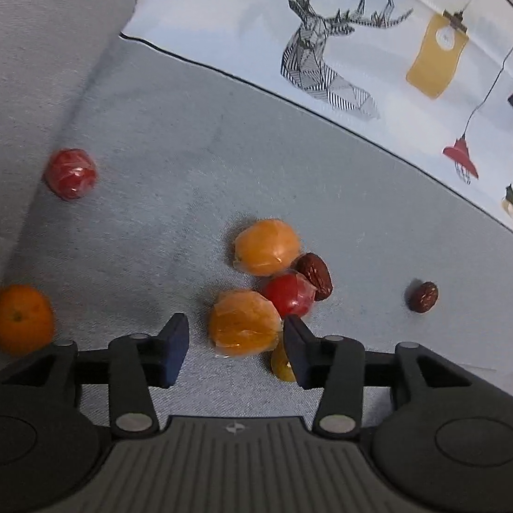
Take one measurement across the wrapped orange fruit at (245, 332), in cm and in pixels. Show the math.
Actual span ≈ 3.8 cm
Opposite edges: (245, 289), (245, 356)
Span in the image = 356 - 289 = 67 px
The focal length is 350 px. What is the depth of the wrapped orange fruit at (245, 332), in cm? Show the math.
Depth = focal length · actual span / span in the image = 350 · 3.8 / 67 = 19.9 cm
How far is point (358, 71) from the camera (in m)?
0.357
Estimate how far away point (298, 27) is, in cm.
33.3
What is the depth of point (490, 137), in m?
0.401
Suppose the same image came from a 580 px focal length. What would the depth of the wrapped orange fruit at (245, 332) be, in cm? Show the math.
Depth = focal length · actual span / span in the image = 580 · 3.8 / 67 = 32.9 cm
